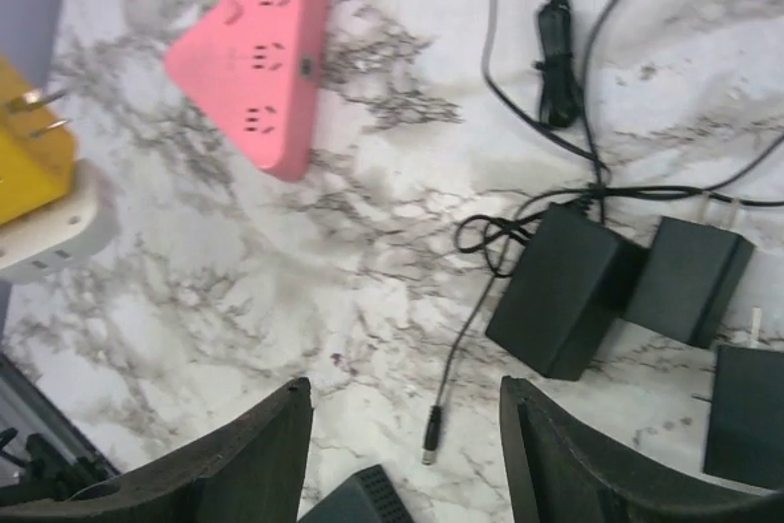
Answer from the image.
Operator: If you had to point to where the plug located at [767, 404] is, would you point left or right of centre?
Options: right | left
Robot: right
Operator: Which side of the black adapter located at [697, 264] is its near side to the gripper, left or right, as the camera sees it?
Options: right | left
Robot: left
